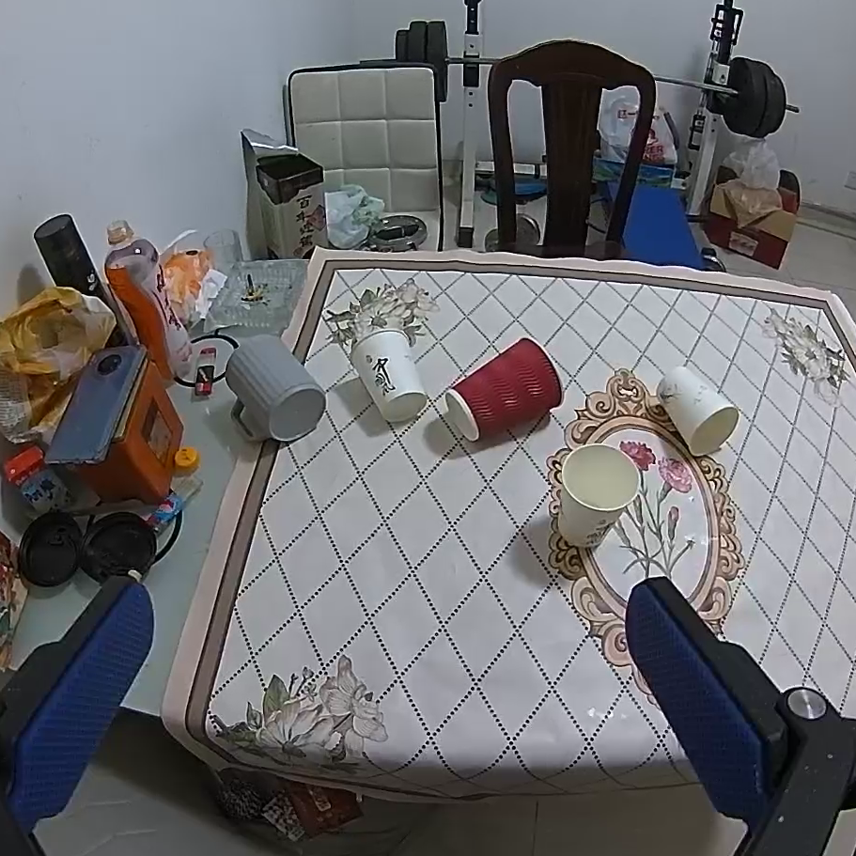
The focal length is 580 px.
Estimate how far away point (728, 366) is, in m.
0.664
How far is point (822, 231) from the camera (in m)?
2.149
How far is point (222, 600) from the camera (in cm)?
51.5
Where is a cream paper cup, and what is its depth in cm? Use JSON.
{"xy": [598, 493], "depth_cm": 48.0}
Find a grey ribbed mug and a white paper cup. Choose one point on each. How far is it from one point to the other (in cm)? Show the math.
Grey ribbed mug: at (275, 390), depth ≈ 58.9 cm
White paper cup: at (696, 409), depth ≈ 55.3 cm
Difference across the image ≈ 44.4 cm
Depth difference = 58.9 − 55.3 = 3.6 cm
Straight-line distance = √(difference across the image² + depth difference²) = √(44.4² + 3.6²) = 44.5 cm
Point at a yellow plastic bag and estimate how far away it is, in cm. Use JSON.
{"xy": [42, 351], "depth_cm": 53.3}
